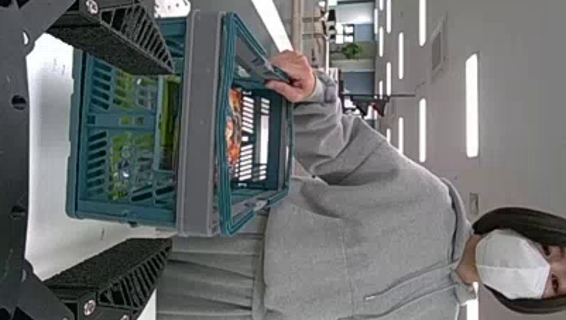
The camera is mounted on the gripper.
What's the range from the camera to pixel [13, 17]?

3.9 inches

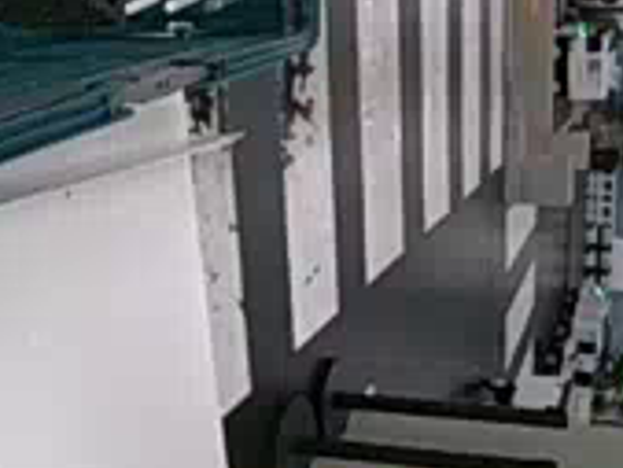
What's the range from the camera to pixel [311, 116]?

108.7 inches

